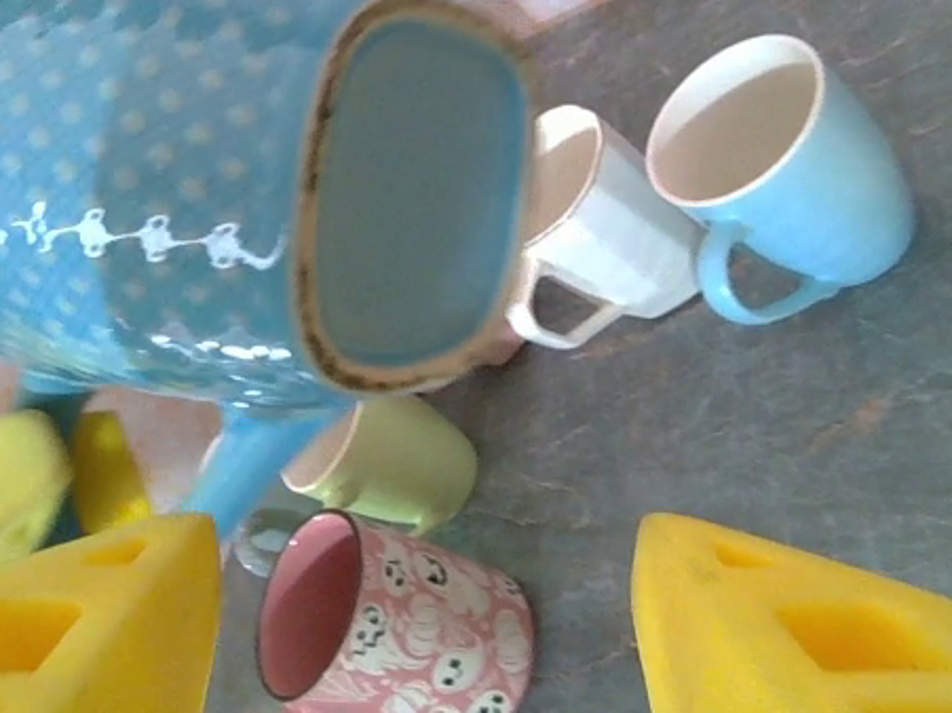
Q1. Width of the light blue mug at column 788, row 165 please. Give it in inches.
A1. 3.3 inches

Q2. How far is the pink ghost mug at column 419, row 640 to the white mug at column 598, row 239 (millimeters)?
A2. They're about 202 millimeters apart.

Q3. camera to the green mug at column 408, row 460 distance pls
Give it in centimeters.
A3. Looks like 47.7 centimeters.

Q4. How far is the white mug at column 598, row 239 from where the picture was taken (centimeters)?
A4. Somewhere near 39.7 centimeters.

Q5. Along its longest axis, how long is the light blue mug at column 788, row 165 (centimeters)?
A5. Maybe 12.1 centimeters.

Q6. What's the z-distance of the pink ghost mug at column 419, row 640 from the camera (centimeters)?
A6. The pink ghost mug at column 419, row 640 sits about 36.9 centimeters away.

